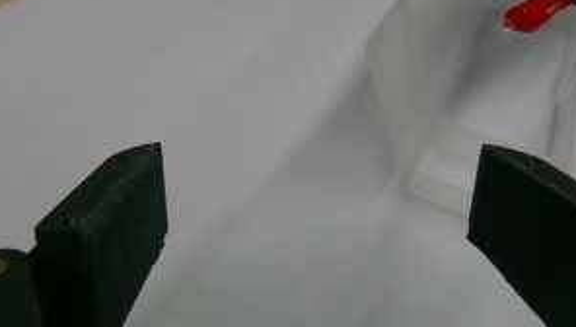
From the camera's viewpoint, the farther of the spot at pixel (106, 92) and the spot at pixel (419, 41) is the spot at pixel (106, 92).
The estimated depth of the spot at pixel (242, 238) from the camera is 0.217 meters.
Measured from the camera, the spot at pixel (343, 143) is 0.255 meters away.
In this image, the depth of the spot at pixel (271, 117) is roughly 0.269 meters.
